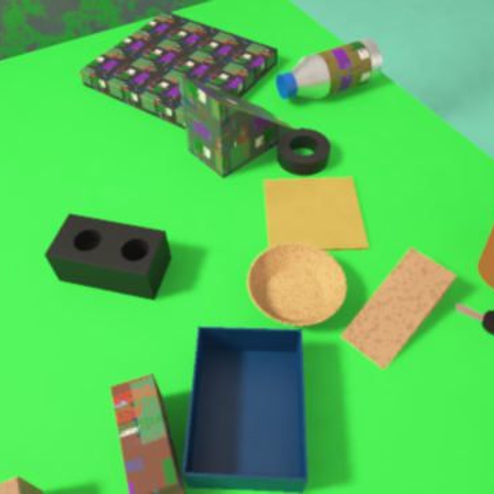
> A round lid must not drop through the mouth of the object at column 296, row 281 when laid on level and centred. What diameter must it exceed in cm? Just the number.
8.2
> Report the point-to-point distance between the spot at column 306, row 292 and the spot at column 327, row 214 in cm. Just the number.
9.8
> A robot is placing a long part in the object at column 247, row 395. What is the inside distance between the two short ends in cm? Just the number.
10.4
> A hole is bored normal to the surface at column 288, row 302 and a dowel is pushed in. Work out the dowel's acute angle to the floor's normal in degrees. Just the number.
0
